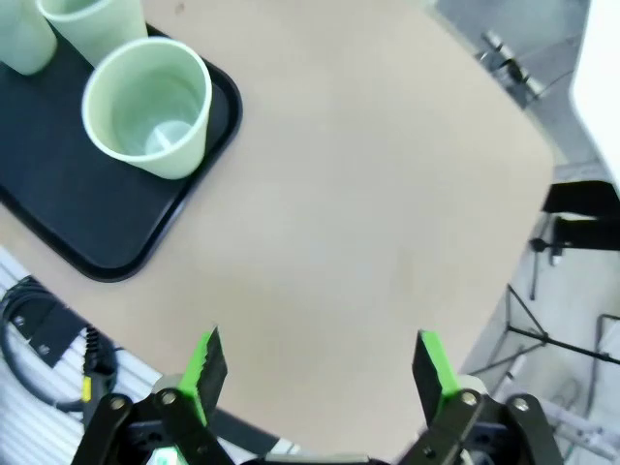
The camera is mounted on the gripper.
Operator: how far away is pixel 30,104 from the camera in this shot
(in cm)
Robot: 29.5cm from the camera.
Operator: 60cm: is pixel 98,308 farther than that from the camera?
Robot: nope
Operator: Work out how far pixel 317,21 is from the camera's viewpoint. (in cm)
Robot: Roughly 38.0cm from the viewpoint.
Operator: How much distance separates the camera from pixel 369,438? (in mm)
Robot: Depth: 425mm.
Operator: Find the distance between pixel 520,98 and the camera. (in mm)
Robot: It's roughly 1019mm from the lens.
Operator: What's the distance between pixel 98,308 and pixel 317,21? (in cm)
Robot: About 42.7cm apart.
